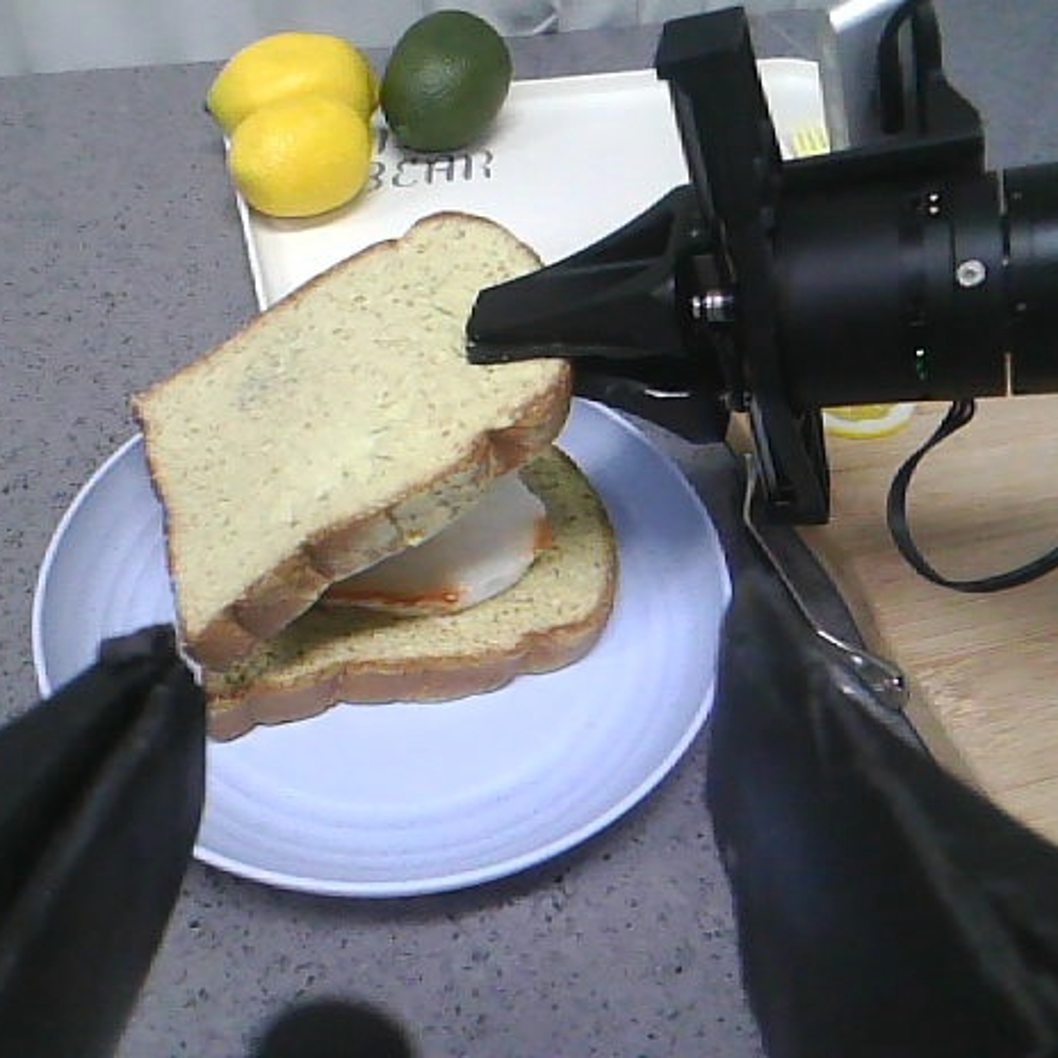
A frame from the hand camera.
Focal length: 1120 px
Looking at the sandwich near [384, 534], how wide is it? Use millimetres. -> ~120 millimetres
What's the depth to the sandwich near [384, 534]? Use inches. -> ~12.2 inches
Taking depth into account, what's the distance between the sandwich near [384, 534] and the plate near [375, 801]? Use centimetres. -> ~8.7 centimetres
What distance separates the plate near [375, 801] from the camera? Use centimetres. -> ~33.6 centimetres
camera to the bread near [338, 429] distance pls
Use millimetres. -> ~321 millimetres
